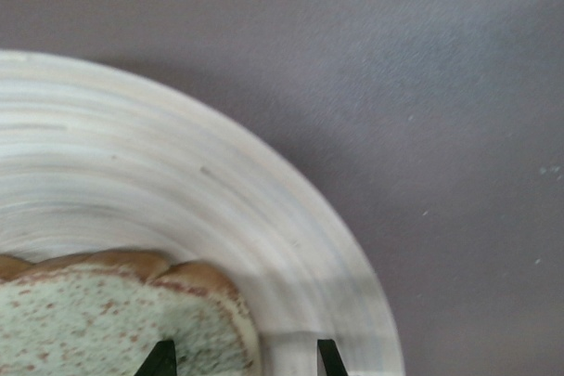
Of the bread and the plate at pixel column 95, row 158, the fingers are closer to the bread.
